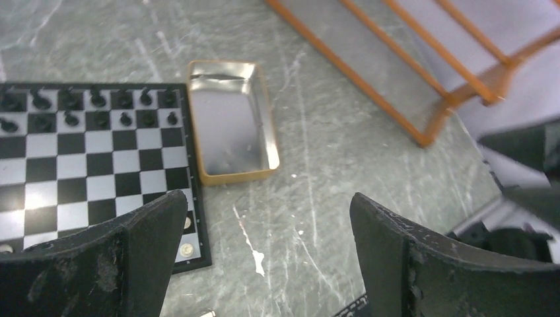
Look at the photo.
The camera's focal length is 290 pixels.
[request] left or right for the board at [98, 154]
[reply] left
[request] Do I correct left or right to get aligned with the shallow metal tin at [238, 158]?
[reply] left
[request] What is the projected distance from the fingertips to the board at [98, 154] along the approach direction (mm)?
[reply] 161
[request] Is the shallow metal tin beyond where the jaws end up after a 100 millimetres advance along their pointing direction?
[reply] Yes
